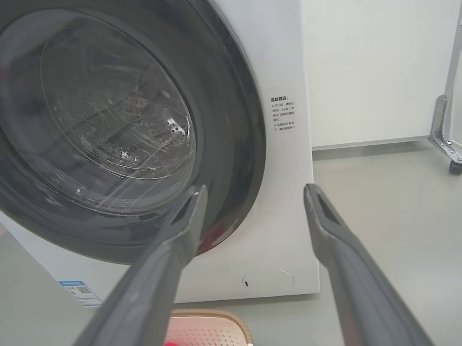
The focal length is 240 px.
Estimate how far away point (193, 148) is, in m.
0.375
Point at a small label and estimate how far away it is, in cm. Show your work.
Position in the image: (282, 106)
Edges: (282, 96), (285, 131)
Apparent size = √((285 - 282)² + (131 - 96)²) = 35 px
Physical size ≈ 4.8 cm
Depth = focal length × physical size / apparent size = 240 × 4.8 / 35 = 32.9 cm
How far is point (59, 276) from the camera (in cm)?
54.2
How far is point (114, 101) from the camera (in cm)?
37.6
